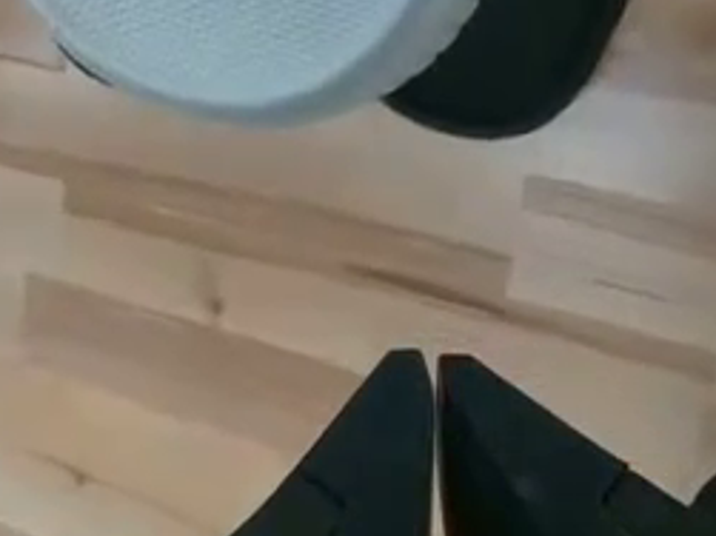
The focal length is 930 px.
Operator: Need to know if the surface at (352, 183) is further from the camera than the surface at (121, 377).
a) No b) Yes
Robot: a
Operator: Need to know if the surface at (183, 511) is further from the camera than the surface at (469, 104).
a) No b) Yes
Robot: b
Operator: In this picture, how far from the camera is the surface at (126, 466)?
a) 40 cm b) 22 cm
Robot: a
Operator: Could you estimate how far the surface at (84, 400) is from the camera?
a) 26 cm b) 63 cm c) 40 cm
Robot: c
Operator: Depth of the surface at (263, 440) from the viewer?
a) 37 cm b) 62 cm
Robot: a
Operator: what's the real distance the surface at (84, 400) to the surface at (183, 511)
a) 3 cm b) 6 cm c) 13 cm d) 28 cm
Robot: b
